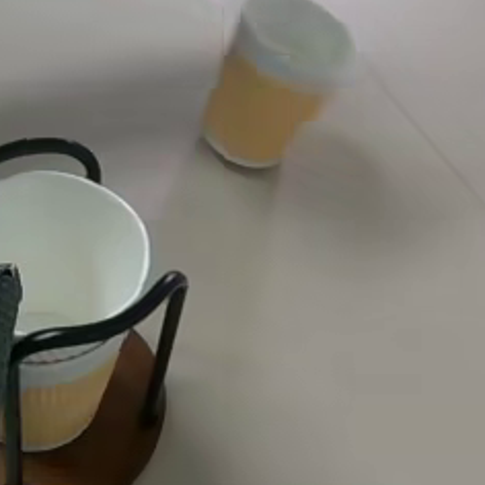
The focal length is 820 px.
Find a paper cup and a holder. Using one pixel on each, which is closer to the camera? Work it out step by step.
Paper cup: at (290, 58), depth ≈ 42.4 cm
Holder: at (70, 479), depth ≈ 33.5 cm
Compare the depths: 33.5 < 42.4
Closer to the camera: holder
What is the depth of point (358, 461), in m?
0.381
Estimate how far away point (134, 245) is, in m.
0.290
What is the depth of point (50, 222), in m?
0.303
